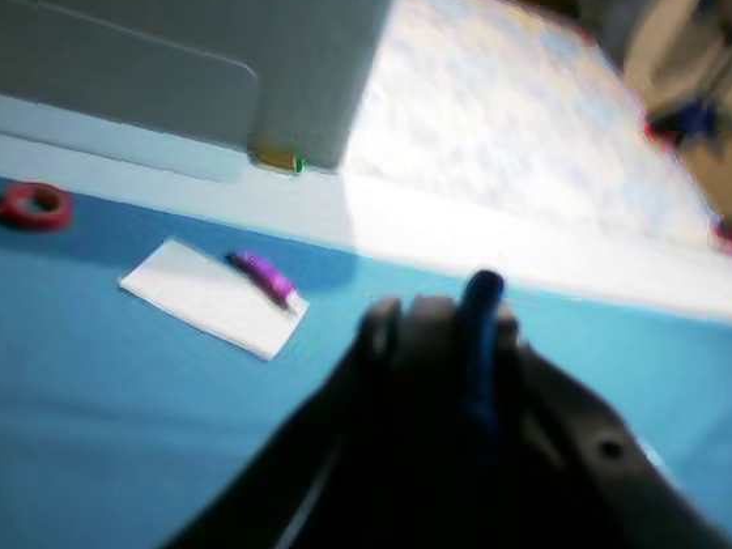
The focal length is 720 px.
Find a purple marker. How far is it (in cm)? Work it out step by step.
Pixel: (255, 267)
Edges: (238, 253), (292, 299)
Size in pixels = sqrt((292 - 238)^2 + (299 - 253)^2) = 71 px
Physical size: about 6.5 cm
Distance = focal length * physical size / size in pixels = 720 * 6.5 / 71 = 65.9 cm
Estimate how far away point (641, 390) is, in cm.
75.0
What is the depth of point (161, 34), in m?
0.644
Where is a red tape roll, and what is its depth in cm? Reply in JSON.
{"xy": [34, 204], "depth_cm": 58.2}
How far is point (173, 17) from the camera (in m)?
0.635
